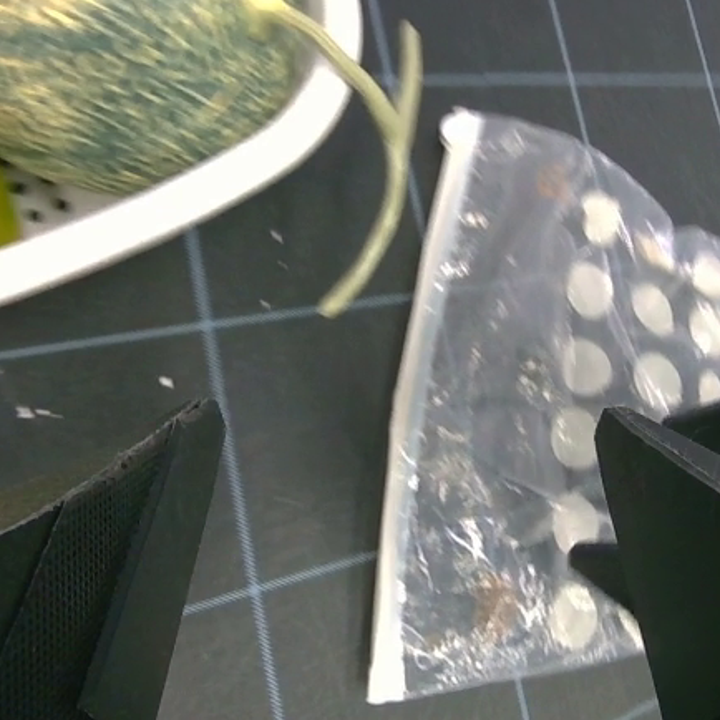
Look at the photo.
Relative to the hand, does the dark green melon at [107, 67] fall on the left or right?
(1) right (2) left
2

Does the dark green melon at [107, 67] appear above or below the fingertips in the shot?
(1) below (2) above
2

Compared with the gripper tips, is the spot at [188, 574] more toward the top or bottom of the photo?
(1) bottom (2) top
1

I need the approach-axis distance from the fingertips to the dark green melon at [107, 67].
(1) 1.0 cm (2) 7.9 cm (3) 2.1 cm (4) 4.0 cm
2

